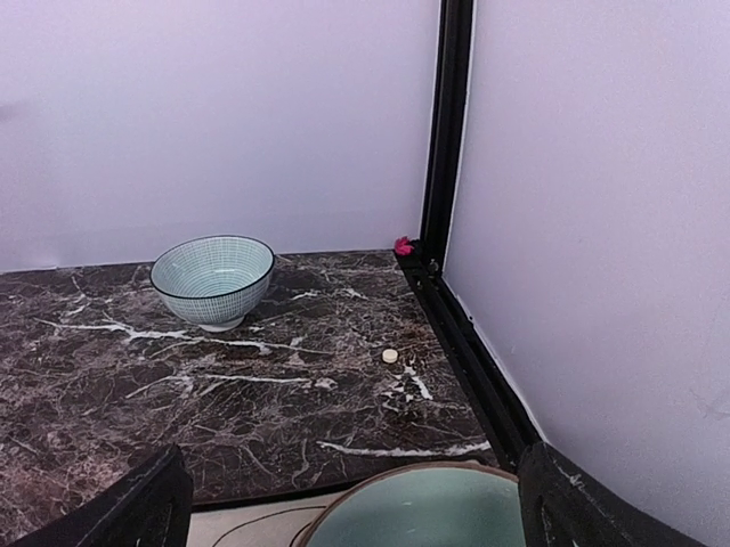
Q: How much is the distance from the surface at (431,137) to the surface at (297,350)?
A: Approx. 31.2 centimetres.
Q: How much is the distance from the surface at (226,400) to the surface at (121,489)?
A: Approx. 21.6 centimetres.
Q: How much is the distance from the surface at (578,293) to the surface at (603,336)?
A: Approx. 4.2 centimetres.
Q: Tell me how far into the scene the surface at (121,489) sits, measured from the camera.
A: Approx. 6.6 centimetres.
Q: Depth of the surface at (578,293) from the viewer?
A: Approx. 26.8 centimetres.
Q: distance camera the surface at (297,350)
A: Approx. 32.6 centimetres.
